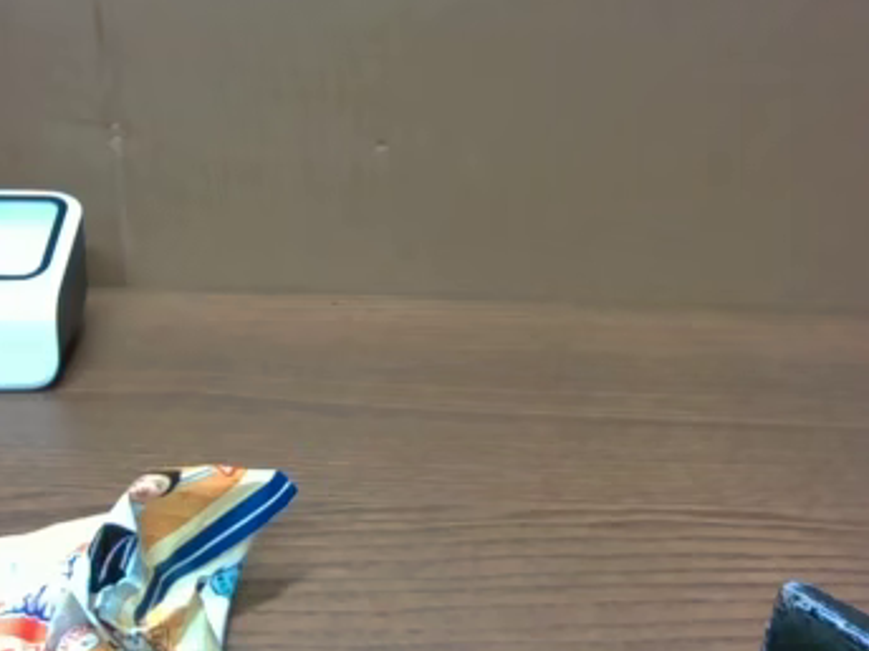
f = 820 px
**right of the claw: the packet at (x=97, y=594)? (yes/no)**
no

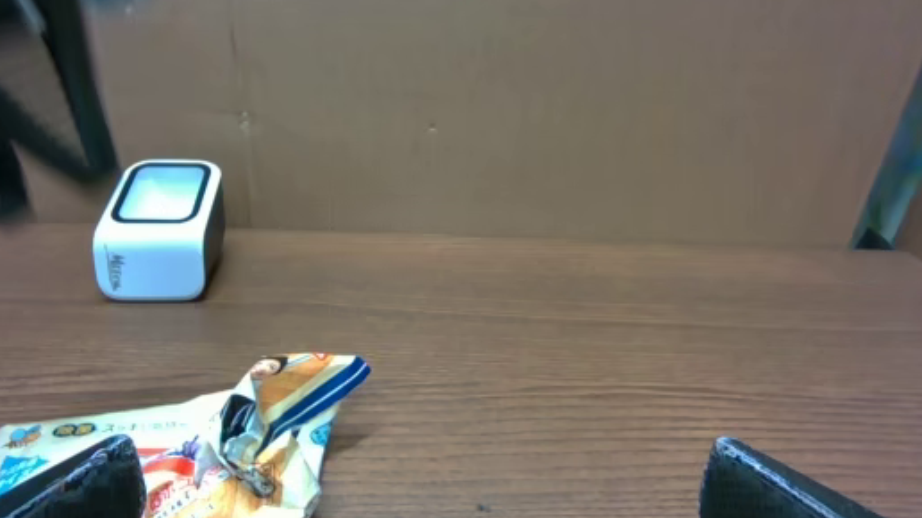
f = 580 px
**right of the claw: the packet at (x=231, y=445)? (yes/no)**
no

